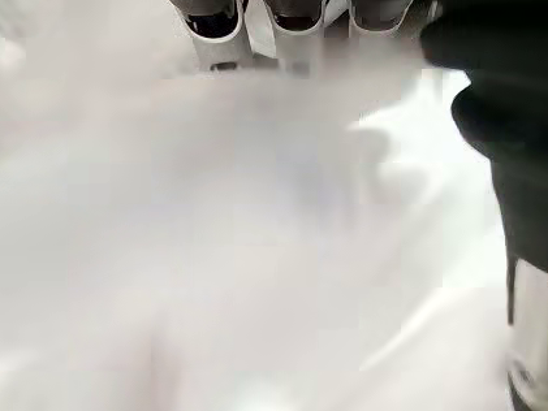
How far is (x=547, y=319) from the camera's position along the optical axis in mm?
63

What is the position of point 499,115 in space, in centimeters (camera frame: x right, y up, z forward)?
(3.1, 1.2, 5.2)

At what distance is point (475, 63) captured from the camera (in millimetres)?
49

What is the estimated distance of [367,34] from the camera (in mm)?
113

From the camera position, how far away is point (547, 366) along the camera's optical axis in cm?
6.9

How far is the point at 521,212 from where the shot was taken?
56 millimetres

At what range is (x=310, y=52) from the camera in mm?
129

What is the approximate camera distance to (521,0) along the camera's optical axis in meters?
0.042

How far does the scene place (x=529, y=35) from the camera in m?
0.042

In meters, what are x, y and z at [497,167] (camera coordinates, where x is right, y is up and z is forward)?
(0.033, 0.006, 0.055)

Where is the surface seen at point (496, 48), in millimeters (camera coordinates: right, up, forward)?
(27, 19, 46)

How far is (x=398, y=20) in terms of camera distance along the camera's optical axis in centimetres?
10.4
